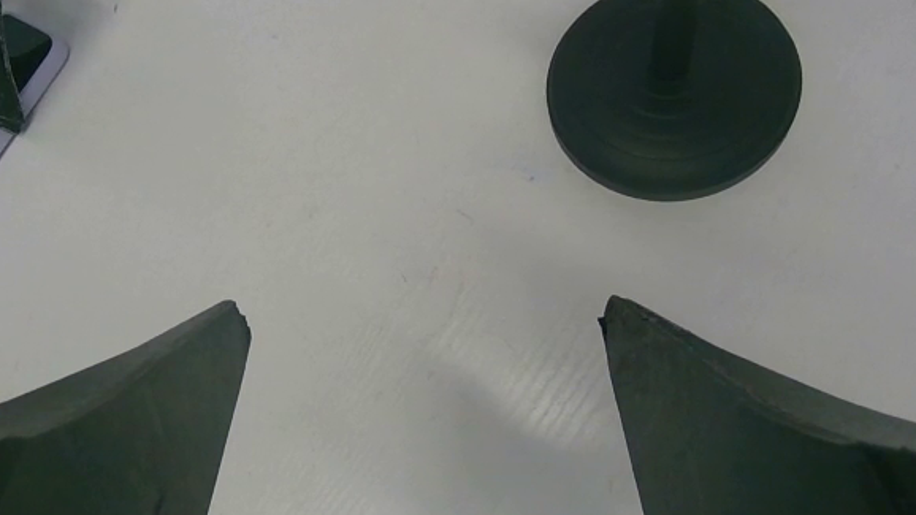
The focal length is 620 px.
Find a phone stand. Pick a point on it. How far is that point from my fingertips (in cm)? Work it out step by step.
Where the fingertips would meet: at (425, 316), depth ~ 14.9 cm
Phone stand: at (674, 87), depth ~ 27.7 cm
Ahead = object depth - fingertip depth = 27.7 - 14.9 = 12.8 cm
Right of the fingertips ~ 11.1 cm
Down from the fingertips ~ -8.7 cm
Straight-line distance = sqrt(ahead**2 + right**2 + down**2) = sqrt(12.8**2 + 11.1**2 + (-8.7)**2) = 19.0 cm
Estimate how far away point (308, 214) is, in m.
0.33
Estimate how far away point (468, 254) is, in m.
0.30
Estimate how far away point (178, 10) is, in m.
0.40
